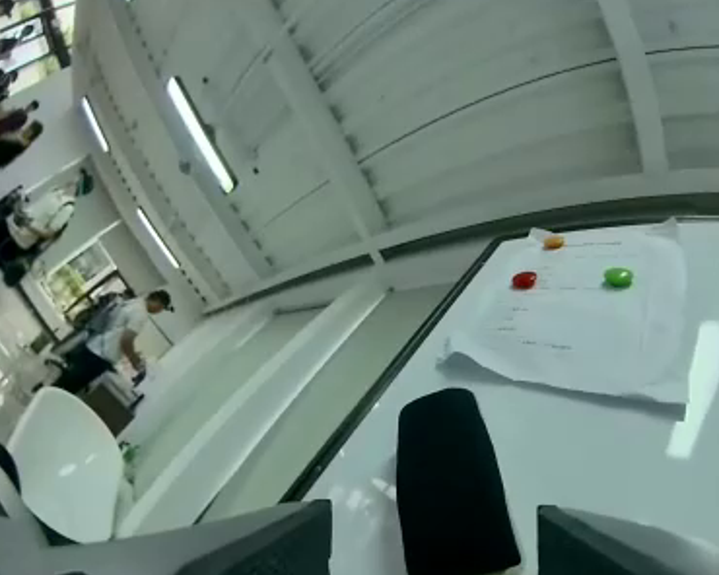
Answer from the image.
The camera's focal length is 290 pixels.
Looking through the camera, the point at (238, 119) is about 2.55 meters away.
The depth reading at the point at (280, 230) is 3.05 meters.
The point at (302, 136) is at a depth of 2.23 meters.
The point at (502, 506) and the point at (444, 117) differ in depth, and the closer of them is the point at (502, 506).
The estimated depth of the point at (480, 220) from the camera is 1.49 meters.
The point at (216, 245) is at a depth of 4.20 meters.
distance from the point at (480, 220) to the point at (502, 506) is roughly 1.59 meters
